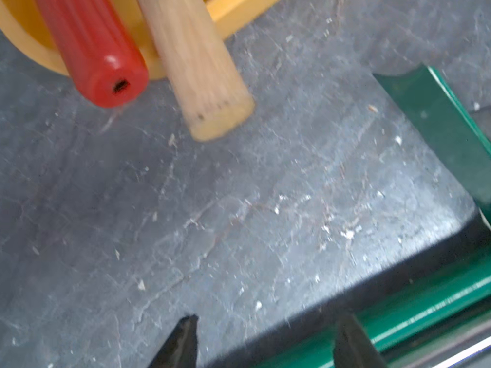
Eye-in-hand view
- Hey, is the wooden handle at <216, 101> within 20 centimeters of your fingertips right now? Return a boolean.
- true
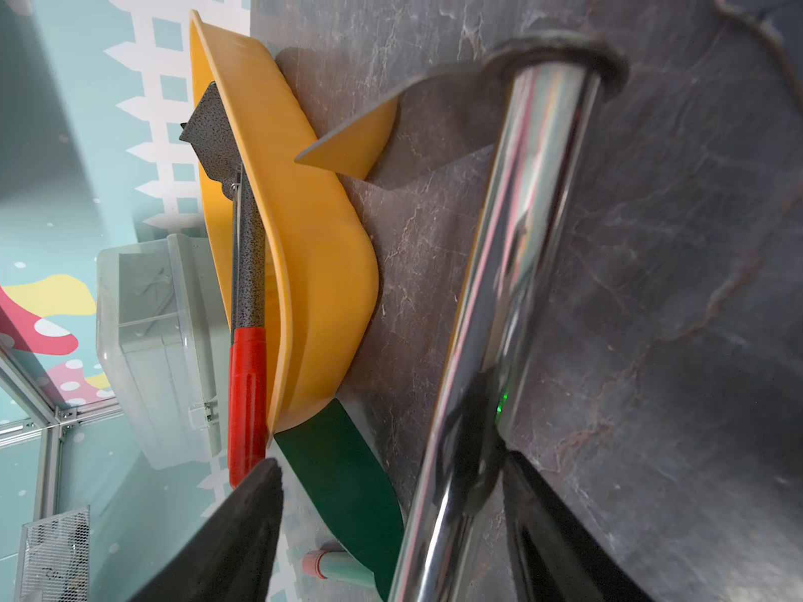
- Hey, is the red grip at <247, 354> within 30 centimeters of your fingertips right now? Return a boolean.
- true
